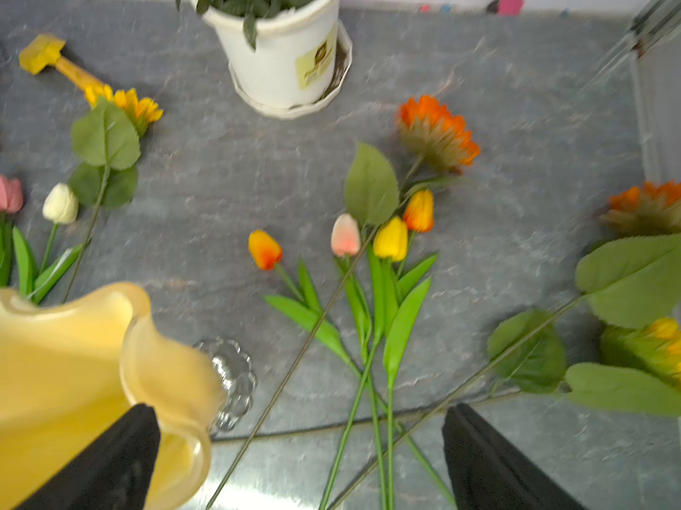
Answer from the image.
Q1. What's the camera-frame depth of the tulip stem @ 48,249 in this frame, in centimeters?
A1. 40.8 centimeters.

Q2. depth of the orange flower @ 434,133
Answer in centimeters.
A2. 33.3 centimeters.

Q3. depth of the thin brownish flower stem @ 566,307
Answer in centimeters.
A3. 31.3 centimeters.

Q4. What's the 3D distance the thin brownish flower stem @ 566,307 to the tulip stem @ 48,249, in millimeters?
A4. 596 millimeters.

